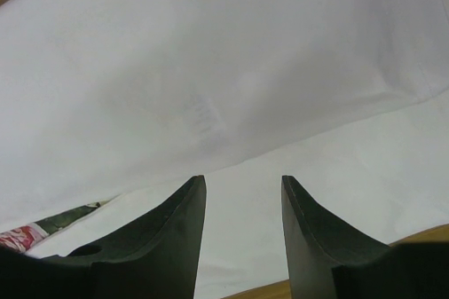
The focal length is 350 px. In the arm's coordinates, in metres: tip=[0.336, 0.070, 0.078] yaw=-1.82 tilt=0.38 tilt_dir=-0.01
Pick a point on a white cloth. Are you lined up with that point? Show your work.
White cloth: pixel (410, 169)
Going straight down, the gripper lands at: (255, 120)
Error right in the picture ≈ 0.096 m
Error up in the picture ≈ -0.031 m
Picture right, in the arm's axes = (cos(yaw), sin(yaw)) = (cos(-1.82), sin(-1.82)) = (-0.247, -0.969)
Picture up, in the arm's axes = (-sin(yaw), cos(yaw)) = (0.969, -0.247)
Move = error right * picture right + error up * picture up = 0.096 * (-0.247, -0.969) + (-0.031) * (0.969, -0.247) = (-0.054, -0.085) m
Target = tip + move = (0.336, 0.070) + (-0.054, -0.085) = (0.282, -0.015) m
Length of the move = sqrt((-0.054)^2 + (-0.085)^2) = 0.101 m
Lined up (within 0.02 m)? 0.101 >= 0.02, so no
